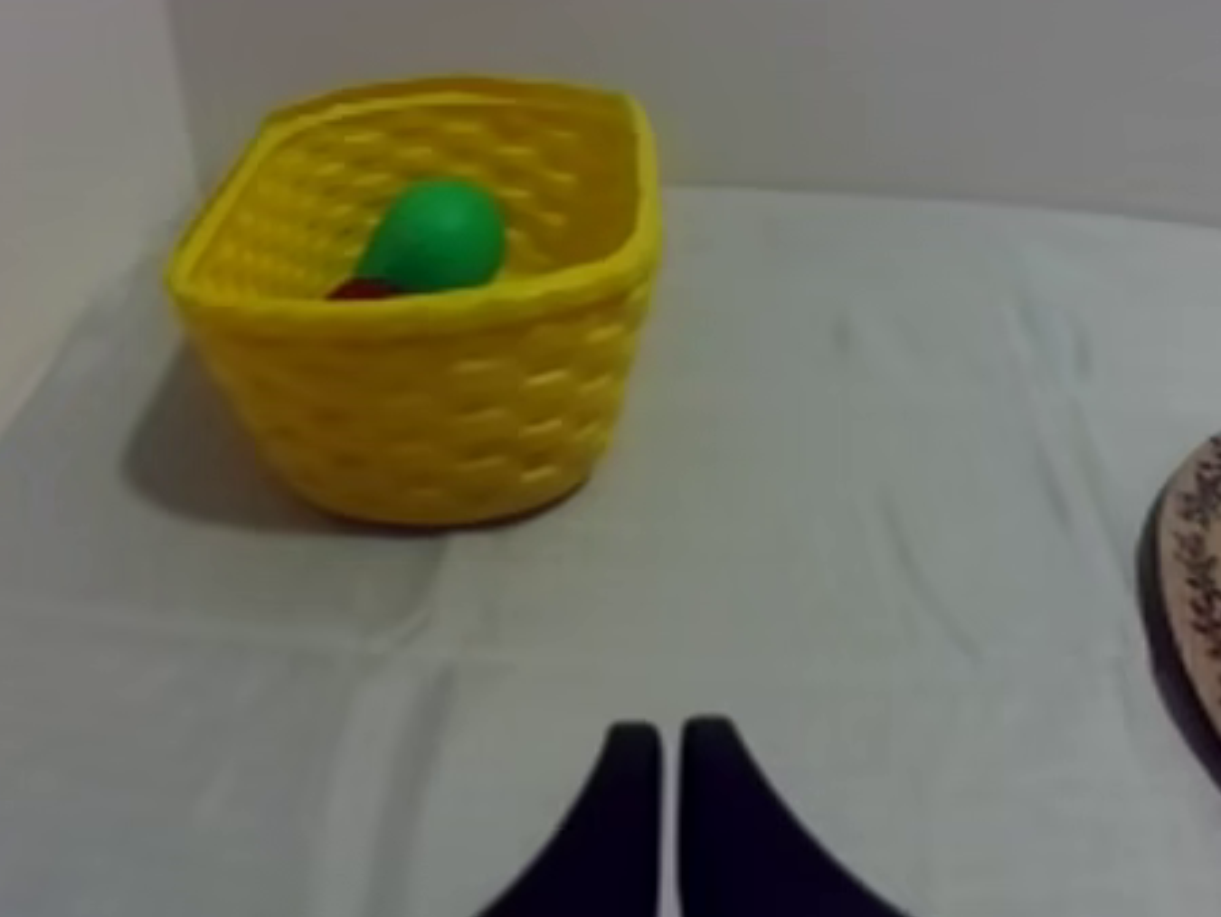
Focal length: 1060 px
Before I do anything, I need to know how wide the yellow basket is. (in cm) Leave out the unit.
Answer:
16.5
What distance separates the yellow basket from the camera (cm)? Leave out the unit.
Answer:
34.9
